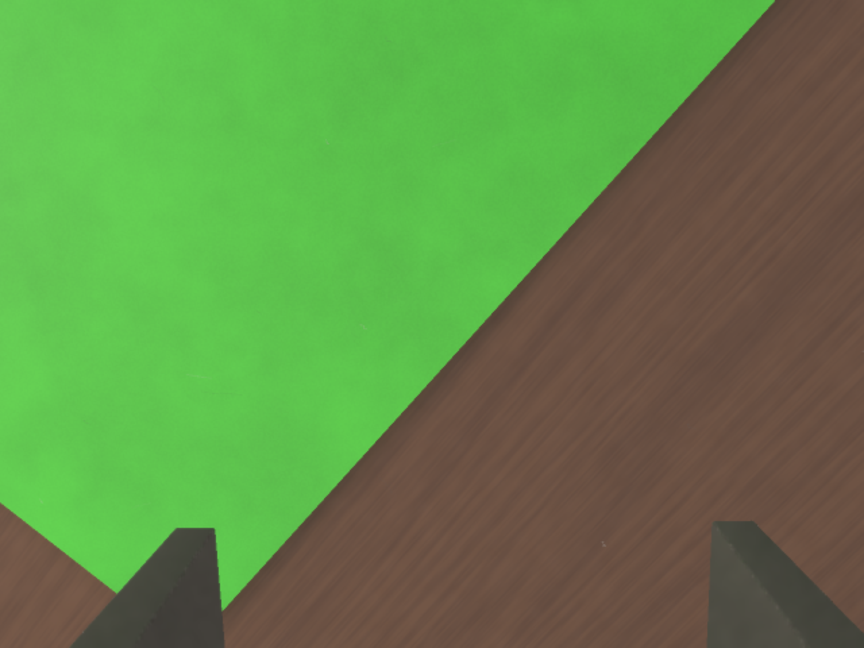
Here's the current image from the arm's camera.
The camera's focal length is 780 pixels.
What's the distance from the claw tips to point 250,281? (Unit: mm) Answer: 171 millimeters.
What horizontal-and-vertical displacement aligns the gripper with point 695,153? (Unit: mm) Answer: The offset is 77 millimeters to the right and 73 millimeters up.
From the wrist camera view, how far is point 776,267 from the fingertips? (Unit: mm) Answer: 185 millimeters away.
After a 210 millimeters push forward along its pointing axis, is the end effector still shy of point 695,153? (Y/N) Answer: N
